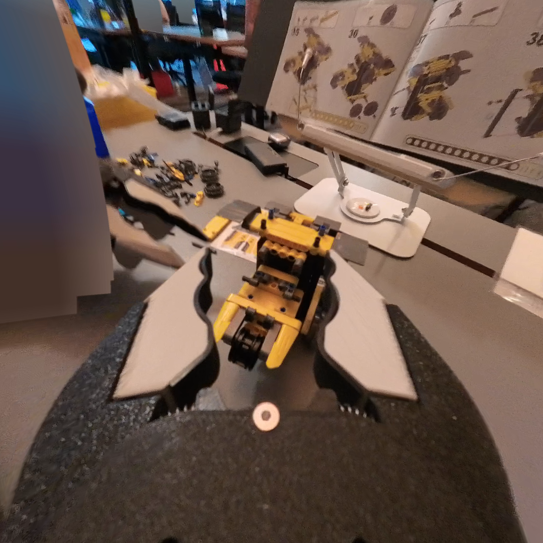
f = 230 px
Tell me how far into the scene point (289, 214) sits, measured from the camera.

21.7 cm

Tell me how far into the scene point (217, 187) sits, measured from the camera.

44.9 cm

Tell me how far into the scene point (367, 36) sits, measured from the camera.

26.2 cm

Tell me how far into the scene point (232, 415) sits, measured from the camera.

5.2 cm

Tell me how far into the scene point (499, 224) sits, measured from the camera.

43.0 cm

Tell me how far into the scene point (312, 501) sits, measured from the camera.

4.0 cm

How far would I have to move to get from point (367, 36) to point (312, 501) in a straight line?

39.5 cm

